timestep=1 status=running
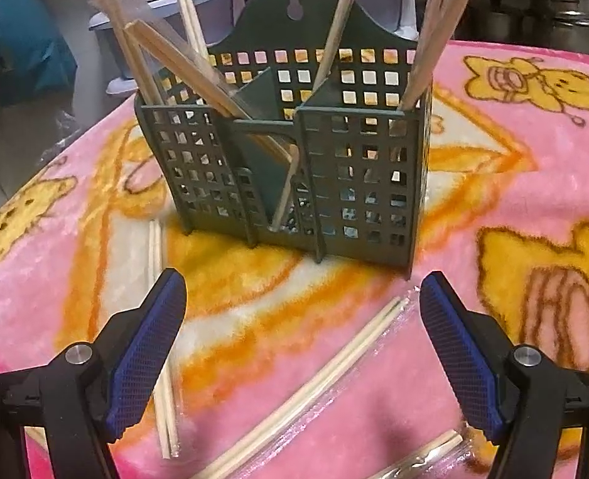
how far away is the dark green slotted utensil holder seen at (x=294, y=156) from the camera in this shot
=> 0.214 meters
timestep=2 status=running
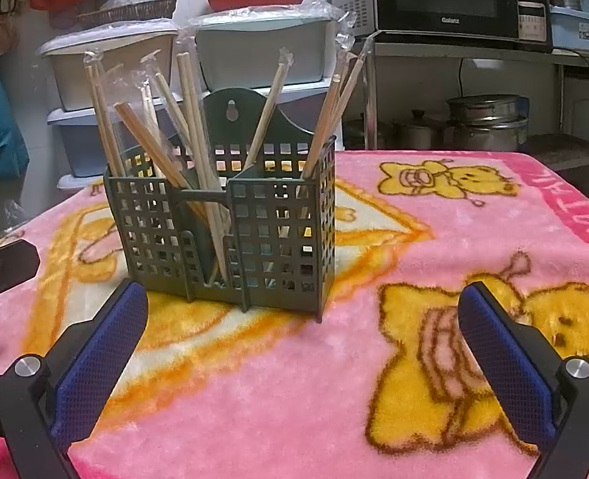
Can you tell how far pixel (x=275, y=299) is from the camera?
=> 0.291 meters
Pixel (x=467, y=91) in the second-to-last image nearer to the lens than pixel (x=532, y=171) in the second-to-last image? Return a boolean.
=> false
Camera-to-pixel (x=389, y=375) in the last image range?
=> 0.225 meters
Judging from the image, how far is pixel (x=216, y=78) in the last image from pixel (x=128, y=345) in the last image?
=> 0.796 meters
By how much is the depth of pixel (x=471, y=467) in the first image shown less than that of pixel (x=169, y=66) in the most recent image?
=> 0.650 meters
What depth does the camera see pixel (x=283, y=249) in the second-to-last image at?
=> 0.263 meters
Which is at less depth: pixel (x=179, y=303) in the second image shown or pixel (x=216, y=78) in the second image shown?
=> pixel (x=179, y=303) in the second image shown
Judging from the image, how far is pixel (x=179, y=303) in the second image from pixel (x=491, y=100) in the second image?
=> 0.994 meters
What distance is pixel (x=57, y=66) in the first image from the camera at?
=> 0.877 meters
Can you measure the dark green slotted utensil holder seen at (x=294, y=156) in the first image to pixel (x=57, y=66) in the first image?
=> 1.049 meters
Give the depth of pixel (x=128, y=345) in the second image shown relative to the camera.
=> 0.100 meters
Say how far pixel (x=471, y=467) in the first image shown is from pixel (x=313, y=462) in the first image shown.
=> 0.072 meters
